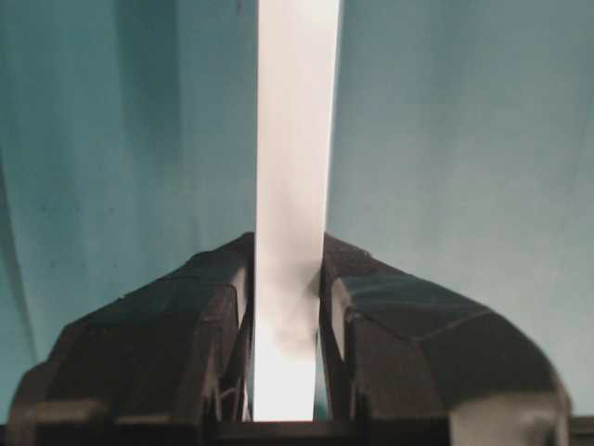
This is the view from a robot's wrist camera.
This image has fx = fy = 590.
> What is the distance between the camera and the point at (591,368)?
~40.0 cm
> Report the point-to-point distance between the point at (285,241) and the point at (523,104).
~25.8 cm
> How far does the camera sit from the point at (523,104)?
~33.7 cm
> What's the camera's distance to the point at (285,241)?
~13.0 cm
